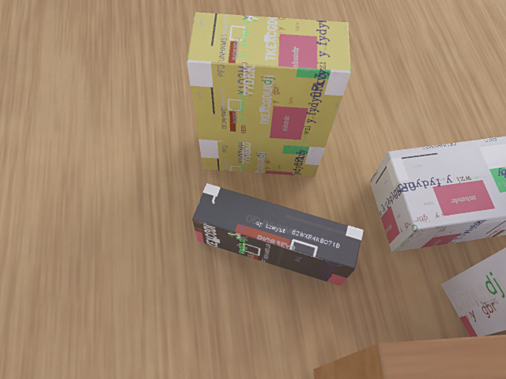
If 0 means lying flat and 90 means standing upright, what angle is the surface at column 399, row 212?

90°

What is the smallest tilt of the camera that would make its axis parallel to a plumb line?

26°

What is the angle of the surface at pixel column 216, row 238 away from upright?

0°

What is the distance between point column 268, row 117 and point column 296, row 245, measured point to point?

0.09 meters

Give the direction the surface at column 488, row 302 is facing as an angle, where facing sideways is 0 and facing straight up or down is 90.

0°

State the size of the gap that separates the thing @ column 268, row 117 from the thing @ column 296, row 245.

0.04 meters

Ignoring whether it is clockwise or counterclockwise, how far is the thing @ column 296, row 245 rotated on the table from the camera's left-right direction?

18°

